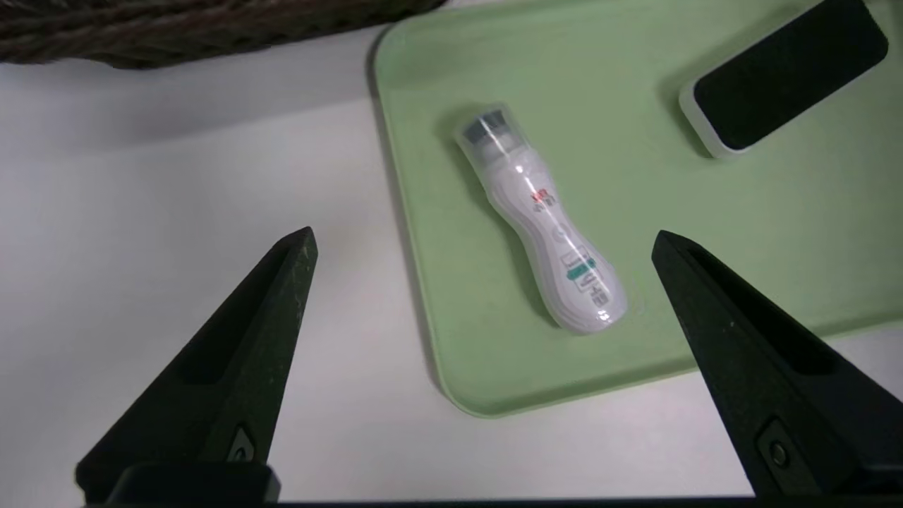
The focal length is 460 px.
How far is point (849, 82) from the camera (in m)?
0.33
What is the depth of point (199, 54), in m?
0.29
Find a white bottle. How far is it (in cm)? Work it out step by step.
Location: (540, 218)
Edge pixels: (484, 111), (602, 329)
Size in the image = sqrt((602 - 484)^2 + (329 - 111)^2) = 248 px
Actual size ≈ 14.9 cm
Distance from the camera = focal length * actual size / size in the image = 460 * 14.9 / 248 = 27.6 cm
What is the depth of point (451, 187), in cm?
30.6
